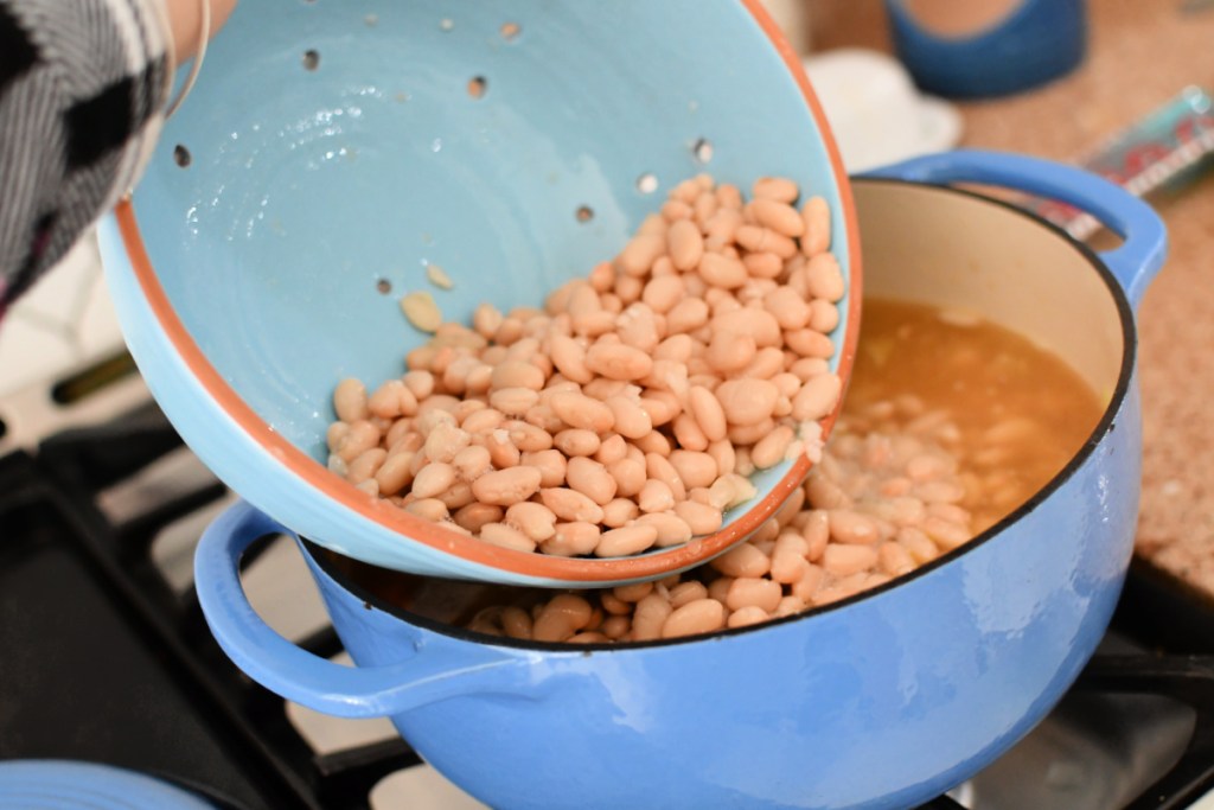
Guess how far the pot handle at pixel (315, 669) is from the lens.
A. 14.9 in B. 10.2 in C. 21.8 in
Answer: C. 21.8 in
